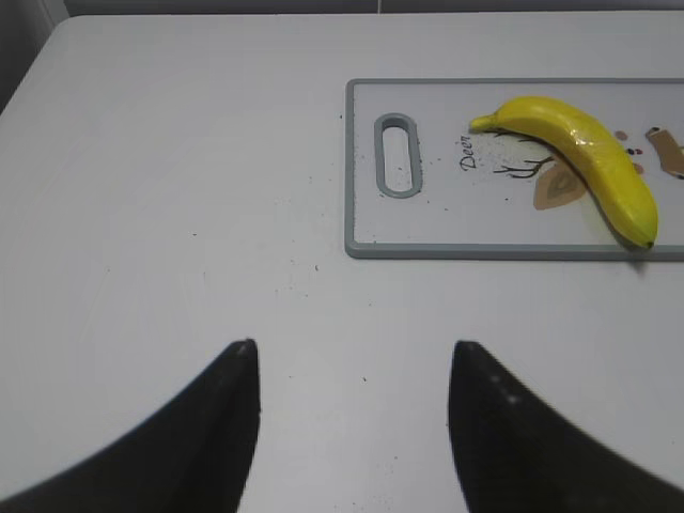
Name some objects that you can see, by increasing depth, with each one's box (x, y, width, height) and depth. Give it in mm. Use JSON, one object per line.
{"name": "yellow banana", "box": [470, 96, 188, 152], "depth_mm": 398}
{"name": "gray cutting board", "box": [345, 79, 339, 182], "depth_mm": 441}

